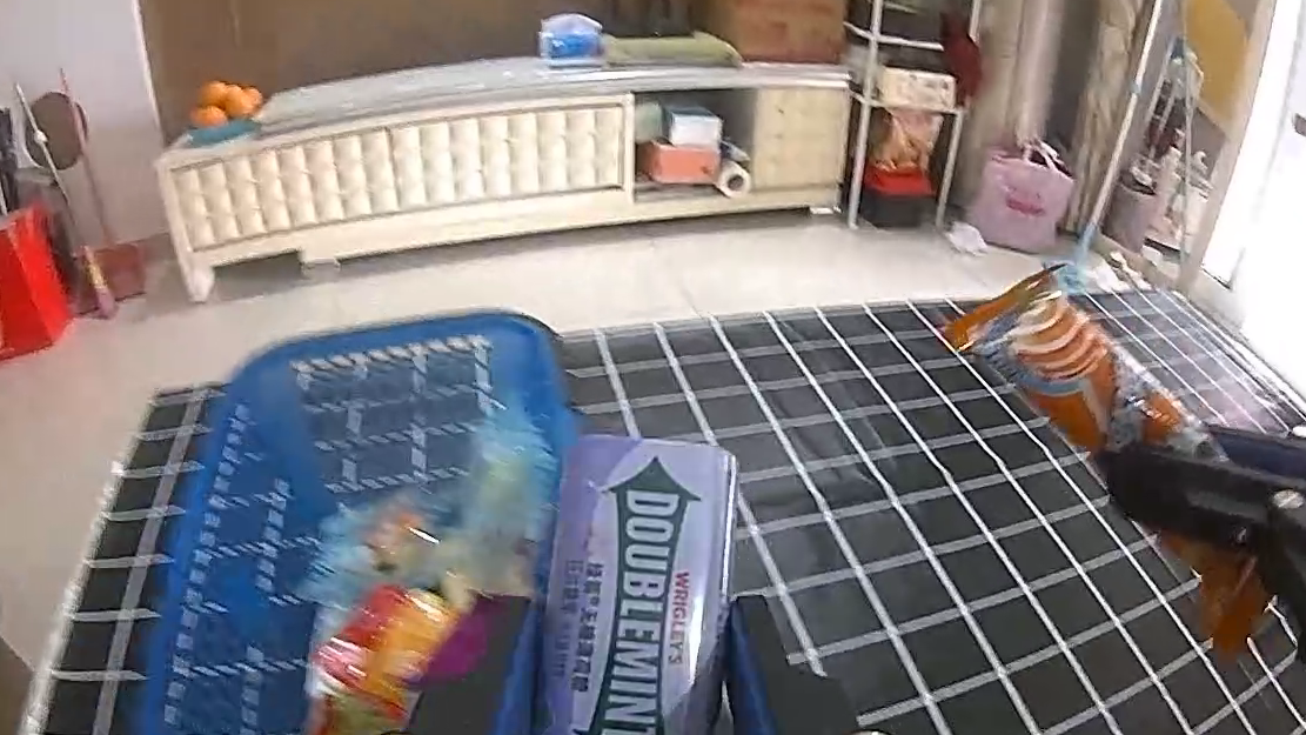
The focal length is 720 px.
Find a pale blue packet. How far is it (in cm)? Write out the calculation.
Pixel: (645, 515)
Edges: (541, 670), (719, 687)
Size in pixels = sqrt((719 - 541)^2 + (687 - 670)^2) = 179 px
Physical size: about 2.8 cm
Depth = focal length * physical size / size in pixels = 720 * 2.8 / 179 = 11.3 cm
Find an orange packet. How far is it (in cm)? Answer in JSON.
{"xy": [1057, 355], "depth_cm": 13.9}
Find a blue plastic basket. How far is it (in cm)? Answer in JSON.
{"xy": [345, 419], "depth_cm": 39.0}
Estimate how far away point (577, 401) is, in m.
0.542
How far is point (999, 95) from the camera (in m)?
1.657
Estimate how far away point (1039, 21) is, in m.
1.518
